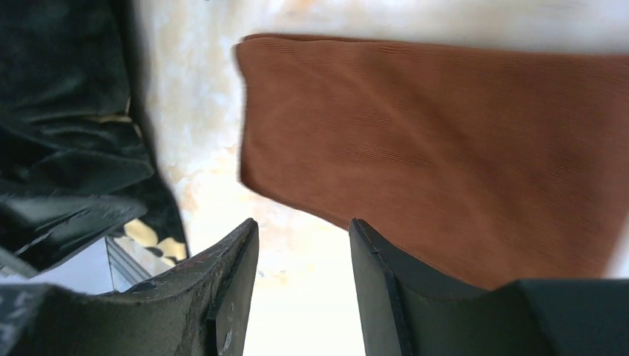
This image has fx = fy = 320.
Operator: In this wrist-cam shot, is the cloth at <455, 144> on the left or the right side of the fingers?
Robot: right
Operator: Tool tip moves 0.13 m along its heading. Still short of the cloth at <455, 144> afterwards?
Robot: No.
